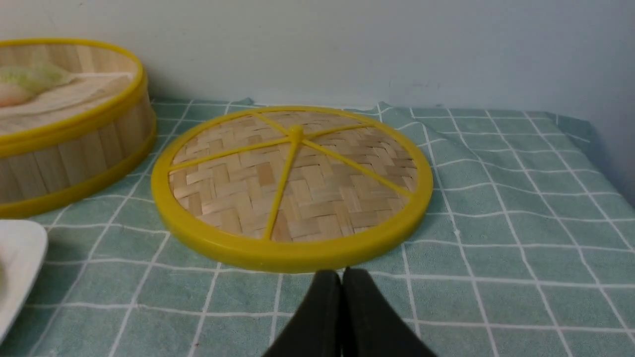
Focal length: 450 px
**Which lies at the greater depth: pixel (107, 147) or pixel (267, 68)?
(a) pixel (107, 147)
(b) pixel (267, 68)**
b

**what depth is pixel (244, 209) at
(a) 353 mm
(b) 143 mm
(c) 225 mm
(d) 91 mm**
a

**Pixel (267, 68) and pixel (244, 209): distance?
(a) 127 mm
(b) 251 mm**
b

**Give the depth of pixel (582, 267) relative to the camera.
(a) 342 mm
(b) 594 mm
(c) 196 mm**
a

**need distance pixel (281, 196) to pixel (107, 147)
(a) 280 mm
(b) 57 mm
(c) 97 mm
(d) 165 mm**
d

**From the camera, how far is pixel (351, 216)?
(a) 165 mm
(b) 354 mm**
b

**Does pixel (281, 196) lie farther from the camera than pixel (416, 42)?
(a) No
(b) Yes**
a

